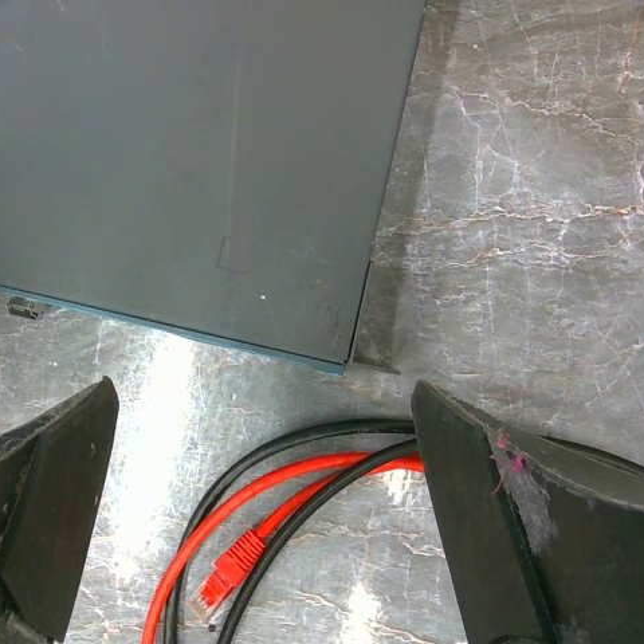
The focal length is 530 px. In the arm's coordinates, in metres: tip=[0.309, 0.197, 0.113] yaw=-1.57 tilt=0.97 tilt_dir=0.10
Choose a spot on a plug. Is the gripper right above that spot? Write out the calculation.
Plug: at (227, 580)
Going straight down, the gripper lands at: (297, 386)
Error right in the picture ≈ -0.031 m
Error up in the picture ≈ -0.084 m
Picture right, in the arm's axes = (cos(yaw), sin(yaw)) = (cos(-1.57), sin(-1.57)) = (0.001, -1.000)
Picture up, in the arm's axes = (-sin(yaw), cos(yaw)) = (1.000, 0.001)
Move = error right × picture right + error up × picture up = -0.031 × (0.001, -1.000) + (-0.084) × (1.000, 0.001) = (-0.084, 0.031) m
Goal = tip + move = (0.309, 0.197) + (-0.084, 0.031) = (0.225, 0.228) m
Distance to move = √((-0.084)² + 0.031²) = 0.090 m
Lined up (within 0.02 m)? 0.090 ≥ 0.02, so no
